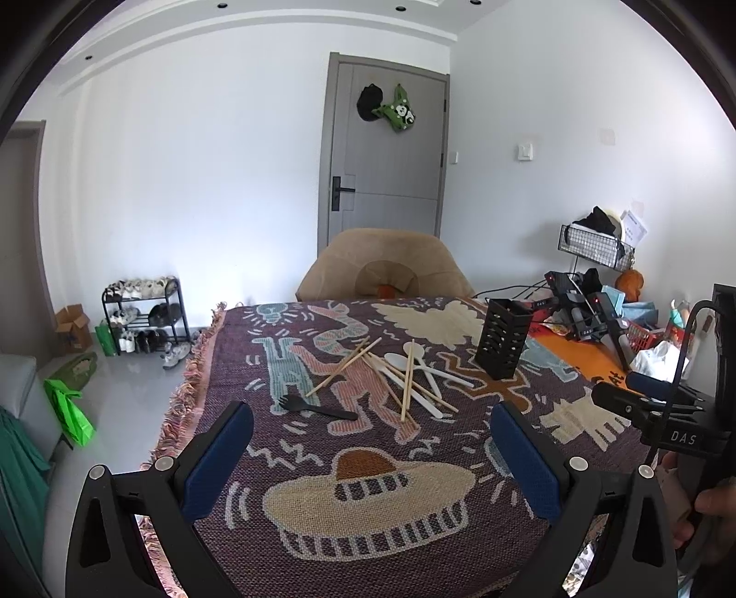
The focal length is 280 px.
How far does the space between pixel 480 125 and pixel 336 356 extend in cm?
165.2

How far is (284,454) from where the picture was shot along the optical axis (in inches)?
11.51

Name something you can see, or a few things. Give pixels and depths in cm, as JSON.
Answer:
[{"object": "black spork", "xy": [317, 407], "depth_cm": 36.5}, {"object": "patterned woven cloth", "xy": [368, 529], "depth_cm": 21.6}, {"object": "grey door", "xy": [387, 157], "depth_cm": 168.3}]

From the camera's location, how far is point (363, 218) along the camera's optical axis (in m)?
1.837

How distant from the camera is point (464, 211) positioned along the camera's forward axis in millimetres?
1650

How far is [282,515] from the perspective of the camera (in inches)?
8.66

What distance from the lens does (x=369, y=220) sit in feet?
6.082

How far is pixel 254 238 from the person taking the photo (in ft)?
5.602

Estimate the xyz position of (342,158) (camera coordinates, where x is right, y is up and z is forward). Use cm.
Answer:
(-17.8, 104.3, 162.1)

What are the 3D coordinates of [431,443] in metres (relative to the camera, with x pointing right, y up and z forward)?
(0.075, -0.151, 0.318)

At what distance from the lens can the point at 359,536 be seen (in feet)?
0.682

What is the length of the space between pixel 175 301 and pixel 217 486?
206.2 cm

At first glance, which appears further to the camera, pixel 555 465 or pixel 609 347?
pixel 609 347

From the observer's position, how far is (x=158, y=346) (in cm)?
157.6

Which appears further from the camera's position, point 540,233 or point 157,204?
point 157,204

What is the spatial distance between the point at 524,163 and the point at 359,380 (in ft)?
4.286

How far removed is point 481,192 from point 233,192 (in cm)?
153.0
